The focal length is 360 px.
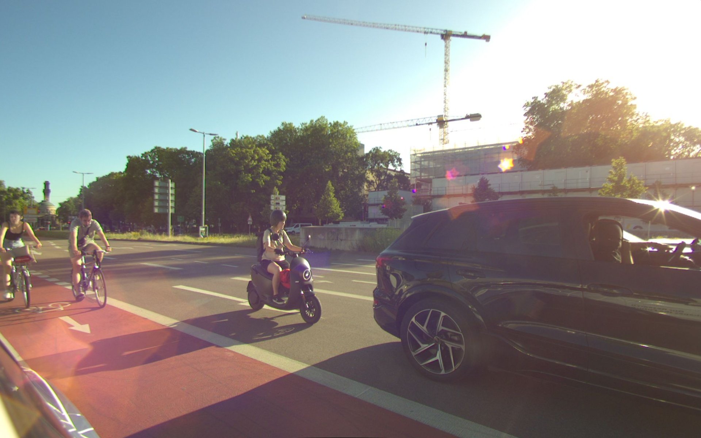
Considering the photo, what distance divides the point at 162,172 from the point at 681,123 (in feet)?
295

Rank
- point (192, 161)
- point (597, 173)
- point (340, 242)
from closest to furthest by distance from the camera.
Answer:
point (340, 242) → point (597, 173) → point (192, 161)

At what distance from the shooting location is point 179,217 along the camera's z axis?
6521 cm

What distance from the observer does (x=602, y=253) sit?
8.94ft

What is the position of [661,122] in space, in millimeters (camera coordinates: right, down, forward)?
(47425, -13991, 54700)

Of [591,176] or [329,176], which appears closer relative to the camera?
[591,176]

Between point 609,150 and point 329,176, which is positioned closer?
point 609,150

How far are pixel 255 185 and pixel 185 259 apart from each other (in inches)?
2014

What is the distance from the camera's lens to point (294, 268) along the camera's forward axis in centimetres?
598

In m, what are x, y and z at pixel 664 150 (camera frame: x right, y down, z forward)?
(46.77, -9.63, 53.31)

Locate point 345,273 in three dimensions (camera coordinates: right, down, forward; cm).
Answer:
(3, 154, 1030)

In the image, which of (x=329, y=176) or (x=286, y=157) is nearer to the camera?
(x=286, y=157)

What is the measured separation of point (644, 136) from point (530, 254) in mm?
55834

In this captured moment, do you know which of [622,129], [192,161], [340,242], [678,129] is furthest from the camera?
[192,161]

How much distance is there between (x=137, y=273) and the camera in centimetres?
1126

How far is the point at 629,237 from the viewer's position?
3.44 m

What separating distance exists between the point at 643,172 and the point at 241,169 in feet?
177

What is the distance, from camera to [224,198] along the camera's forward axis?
196 feet

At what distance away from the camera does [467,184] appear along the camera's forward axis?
50960 millimetres

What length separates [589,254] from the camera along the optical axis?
271 cm

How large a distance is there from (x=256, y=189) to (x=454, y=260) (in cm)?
6863

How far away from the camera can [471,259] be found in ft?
10.5

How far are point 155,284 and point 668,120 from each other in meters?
71.1
